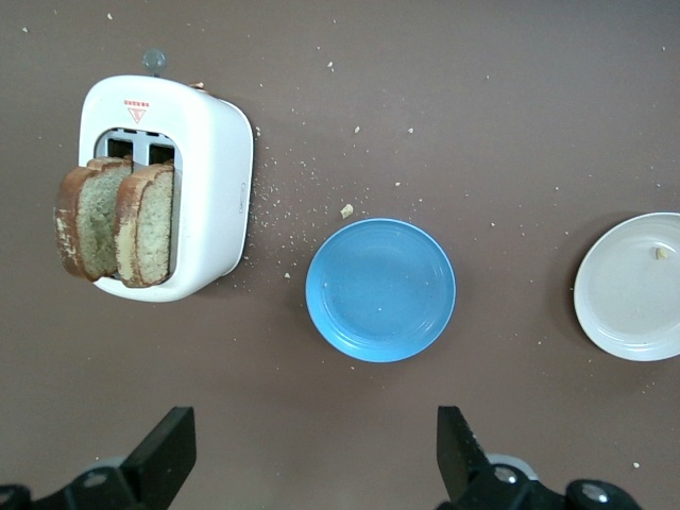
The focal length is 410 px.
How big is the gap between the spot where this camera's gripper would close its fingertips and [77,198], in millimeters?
290

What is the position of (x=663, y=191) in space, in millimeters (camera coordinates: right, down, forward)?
(408, -87, 520)

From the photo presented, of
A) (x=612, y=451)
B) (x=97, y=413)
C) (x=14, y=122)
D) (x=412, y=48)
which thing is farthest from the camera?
(x=97, y=413)

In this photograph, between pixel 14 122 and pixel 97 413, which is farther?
pixel 97 413

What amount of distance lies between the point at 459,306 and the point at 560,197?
194mm

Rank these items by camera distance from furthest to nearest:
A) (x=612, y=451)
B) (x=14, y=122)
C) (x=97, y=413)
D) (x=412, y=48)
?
1. (x=97, y=413)
2. (x=612, y=451)
3. (x=14, y=122)
4. (x=412, y=48)

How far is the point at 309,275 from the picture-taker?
549 millimetres

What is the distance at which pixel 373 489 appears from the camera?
63.7cm

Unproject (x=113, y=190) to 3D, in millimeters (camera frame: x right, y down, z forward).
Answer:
(-212, -63, 377)

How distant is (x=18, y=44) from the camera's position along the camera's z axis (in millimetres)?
533

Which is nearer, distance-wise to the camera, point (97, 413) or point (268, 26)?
point (268, 26)

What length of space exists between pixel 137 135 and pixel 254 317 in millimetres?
292

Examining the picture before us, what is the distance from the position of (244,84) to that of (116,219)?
282mm

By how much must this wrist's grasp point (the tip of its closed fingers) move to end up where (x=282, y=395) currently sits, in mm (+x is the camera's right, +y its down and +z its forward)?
(-81, 141, 450)

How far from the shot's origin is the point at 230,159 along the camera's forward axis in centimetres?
45.1

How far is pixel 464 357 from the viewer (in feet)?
1.915

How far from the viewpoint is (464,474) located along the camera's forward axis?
114 mm

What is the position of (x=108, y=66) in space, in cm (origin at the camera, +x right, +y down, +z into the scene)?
(-30.6, -25.2, 53.2)

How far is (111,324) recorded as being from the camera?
0.608 m

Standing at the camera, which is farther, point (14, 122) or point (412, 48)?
point (14, 122)

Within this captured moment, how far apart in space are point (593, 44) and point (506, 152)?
158 millimetres

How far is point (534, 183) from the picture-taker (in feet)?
1.737

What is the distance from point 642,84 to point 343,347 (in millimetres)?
501

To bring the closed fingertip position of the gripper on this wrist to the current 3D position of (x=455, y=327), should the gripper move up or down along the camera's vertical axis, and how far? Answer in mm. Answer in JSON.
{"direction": "down", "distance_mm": 33}

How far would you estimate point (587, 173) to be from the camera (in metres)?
0.523

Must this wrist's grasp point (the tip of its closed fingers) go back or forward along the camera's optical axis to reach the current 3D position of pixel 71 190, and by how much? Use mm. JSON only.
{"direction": "forward", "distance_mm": 167}

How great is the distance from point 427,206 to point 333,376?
0.278 meters
